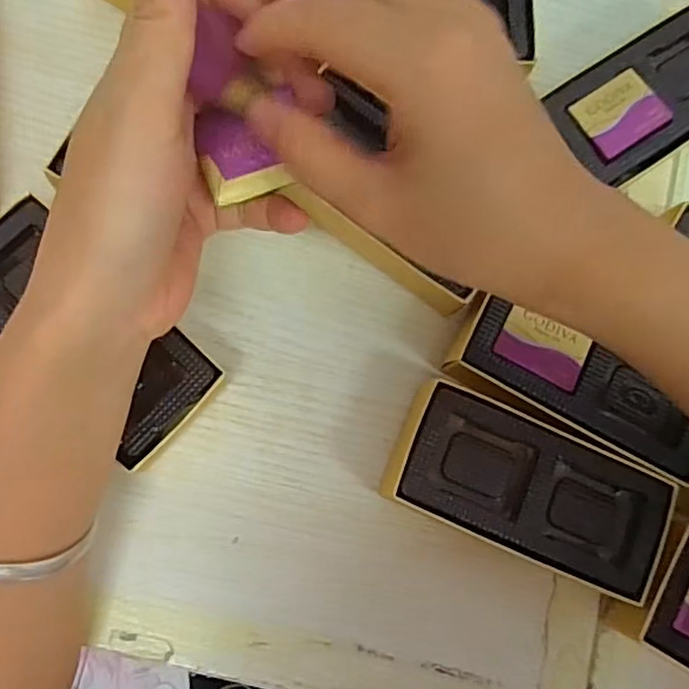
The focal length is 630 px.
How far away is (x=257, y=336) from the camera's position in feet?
0.97

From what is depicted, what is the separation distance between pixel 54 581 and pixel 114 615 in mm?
55

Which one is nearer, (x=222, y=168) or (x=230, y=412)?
(x=222, y=168)

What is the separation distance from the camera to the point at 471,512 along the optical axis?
10.50 inches

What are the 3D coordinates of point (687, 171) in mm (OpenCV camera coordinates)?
(177, -88, 342)

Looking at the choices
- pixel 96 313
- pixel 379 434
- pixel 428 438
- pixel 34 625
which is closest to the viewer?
pixel 96 313

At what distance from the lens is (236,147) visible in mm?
220

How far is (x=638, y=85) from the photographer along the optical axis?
307mm

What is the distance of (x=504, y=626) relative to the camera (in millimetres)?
285

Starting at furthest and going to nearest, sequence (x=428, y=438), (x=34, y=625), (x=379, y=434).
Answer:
1. (x=379, y=434)
2. (x=428, y=438)
3. (x=34, y=625)

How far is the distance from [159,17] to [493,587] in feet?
0.85

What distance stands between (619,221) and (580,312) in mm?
29

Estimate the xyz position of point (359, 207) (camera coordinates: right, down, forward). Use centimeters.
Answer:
(0.4, -4.0, 19.1)

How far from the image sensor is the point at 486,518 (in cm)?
26.6

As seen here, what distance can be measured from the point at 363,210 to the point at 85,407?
0.351ft

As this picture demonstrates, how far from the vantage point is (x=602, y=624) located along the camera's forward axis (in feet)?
0.95

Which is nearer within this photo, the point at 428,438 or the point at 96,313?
the point at 96,313

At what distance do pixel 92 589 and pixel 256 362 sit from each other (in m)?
0.12

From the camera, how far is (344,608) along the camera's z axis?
278mm

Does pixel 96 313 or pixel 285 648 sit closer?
pixel 96 313

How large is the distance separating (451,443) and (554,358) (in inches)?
2.34

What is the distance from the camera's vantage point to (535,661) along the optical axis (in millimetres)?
283

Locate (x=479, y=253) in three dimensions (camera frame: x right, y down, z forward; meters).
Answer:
(0.039, -0.025, 0.186)
